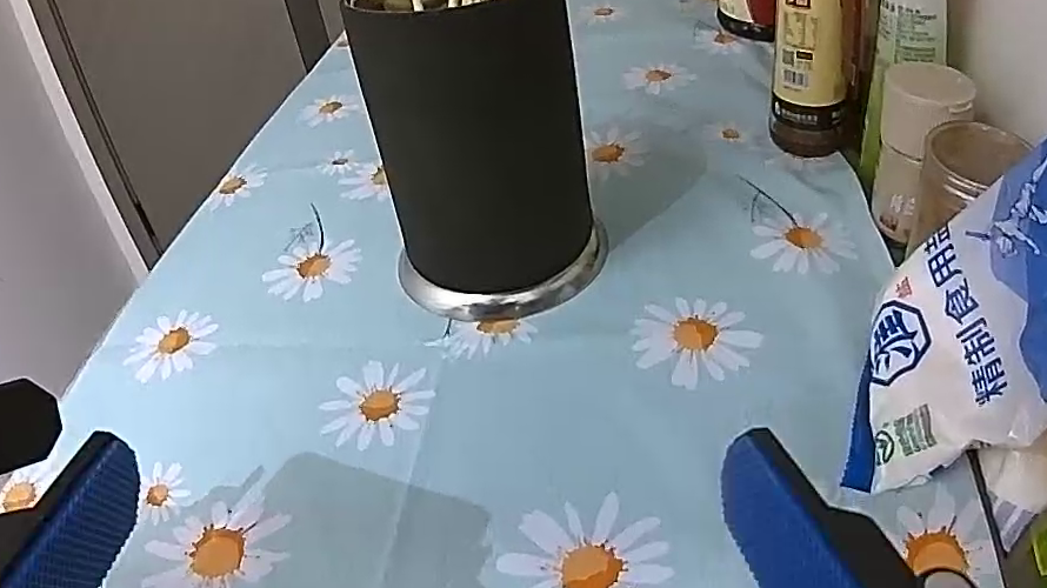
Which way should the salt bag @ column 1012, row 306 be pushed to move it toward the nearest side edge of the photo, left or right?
right
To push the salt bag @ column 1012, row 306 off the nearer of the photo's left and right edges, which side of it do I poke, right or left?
left
